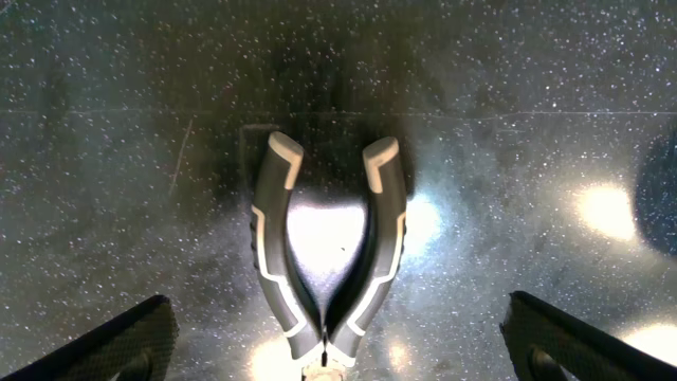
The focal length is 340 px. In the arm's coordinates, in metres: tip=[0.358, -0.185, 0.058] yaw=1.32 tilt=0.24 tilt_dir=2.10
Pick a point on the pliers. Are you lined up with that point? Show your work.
Pliers: pixel (276, 239)
Spot straight below the gripper: (320, 245)
Gap right in the image ≈ -0.017 m
Gap up in the image ≈ 0.010 m
Image right, in the arm's axes = (cos(yaw), sin(yaw)) = (cos(1.32), sin(1.32)) = (0.248, 0.969)
Image up, in the arm's axes = (-sin(yaw), cos(yaw)) = (-0.969, 0.248)
Move = gap right * image right + gap up * image up = -0.017 * (0.248, 0.969) + 0.010 * (-0.969, 0.248) = (-0.014, -0.014) m
Goal = tip + move = (0.358, -0.185) + (-0.014, -0.014) = (0.344, -0.199) m
Distance to move = sqrt((-0.014)^2 + (-0.014)^2) = 0.01980 m
Lined up (within 0.02 m)? 0.01980 < 0.02, so yes
